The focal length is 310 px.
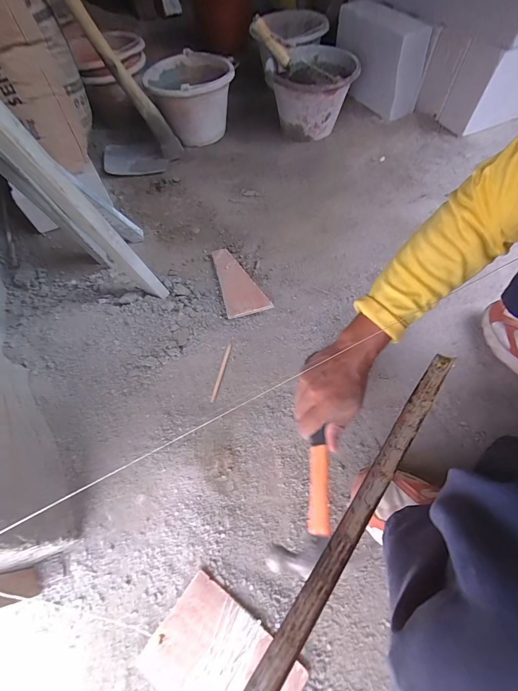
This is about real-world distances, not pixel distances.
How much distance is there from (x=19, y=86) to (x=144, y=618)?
3.258 feet

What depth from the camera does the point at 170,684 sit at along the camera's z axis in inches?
14.87

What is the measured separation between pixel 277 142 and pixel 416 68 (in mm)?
459

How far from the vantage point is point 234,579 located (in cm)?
43.3

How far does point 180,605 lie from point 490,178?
62.4cm

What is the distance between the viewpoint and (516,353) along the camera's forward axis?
542mm

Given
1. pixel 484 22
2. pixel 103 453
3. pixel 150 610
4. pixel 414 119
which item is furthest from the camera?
pixel 414 119

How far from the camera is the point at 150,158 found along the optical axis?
3.026ft

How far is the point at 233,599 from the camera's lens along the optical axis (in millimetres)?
417

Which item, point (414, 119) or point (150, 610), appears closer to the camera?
point (150, 610)

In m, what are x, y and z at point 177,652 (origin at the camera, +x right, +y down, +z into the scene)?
(-0.102, 0.384, 0.389)

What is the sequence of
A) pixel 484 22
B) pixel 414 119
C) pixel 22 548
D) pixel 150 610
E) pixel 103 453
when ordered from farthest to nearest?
1. pixel 414 119
2. pixel 484 22
3. pixel 103 453
4. pixel 150 610
5. pixel 22 548

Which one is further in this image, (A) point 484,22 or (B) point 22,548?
(A) point 484,22

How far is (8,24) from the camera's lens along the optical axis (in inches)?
23.05

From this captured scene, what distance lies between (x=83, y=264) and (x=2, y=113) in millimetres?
434

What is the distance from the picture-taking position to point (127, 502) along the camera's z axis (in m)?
0.490

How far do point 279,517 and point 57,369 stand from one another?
17.96 inches

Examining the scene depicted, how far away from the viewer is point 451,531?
0.434 ft

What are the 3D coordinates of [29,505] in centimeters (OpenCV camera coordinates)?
(-29.6, 20.7, 40.1)

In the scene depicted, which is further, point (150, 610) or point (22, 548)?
point (150, 610)

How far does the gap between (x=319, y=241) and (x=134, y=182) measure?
55.9cm

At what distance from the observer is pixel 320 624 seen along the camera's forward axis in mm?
410

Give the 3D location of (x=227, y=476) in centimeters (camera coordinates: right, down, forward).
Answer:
(-5.1, 21.1, 49.9)
